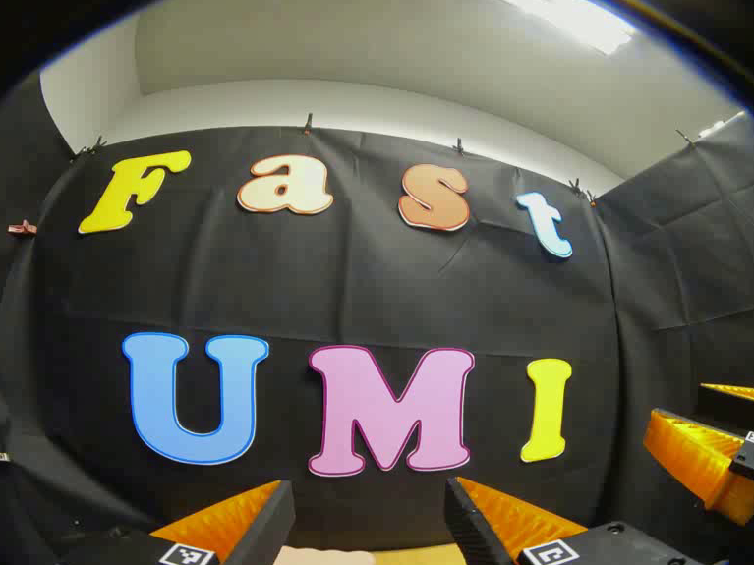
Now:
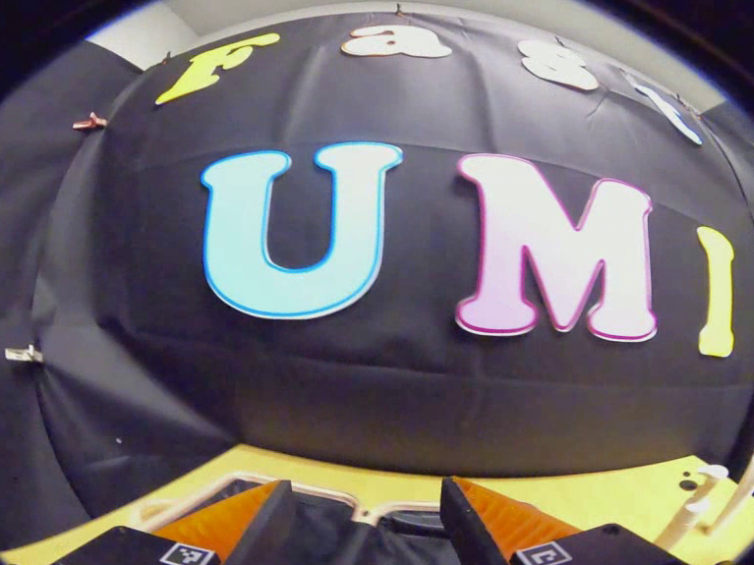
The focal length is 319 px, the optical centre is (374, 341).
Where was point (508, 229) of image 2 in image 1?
[343, 408]
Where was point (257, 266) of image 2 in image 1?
[171, 428]
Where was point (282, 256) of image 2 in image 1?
[188, 423]
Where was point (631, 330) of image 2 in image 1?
[445, 462]
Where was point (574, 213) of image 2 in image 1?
[397, 388]
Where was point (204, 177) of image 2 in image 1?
[124, 347]
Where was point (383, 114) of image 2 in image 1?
[258, 299]
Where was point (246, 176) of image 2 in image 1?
[156, 355]
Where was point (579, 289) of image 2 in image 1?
[398, 442]
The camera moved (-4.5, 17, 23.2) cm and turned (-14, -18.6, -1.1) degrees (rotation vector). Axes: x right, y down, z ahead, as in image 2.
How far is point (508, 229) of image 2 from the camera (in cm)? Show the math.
Same point in image 1: (343, 408)
Lens distortion: too large to triangulate
Depth by eye ~ 38.9 cm
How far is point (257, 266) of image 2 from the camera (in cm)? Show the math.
Same point in image 1: (171, 428)
Lens distortion: too large to triangulate
Depth by eye ~ 44.1 cm
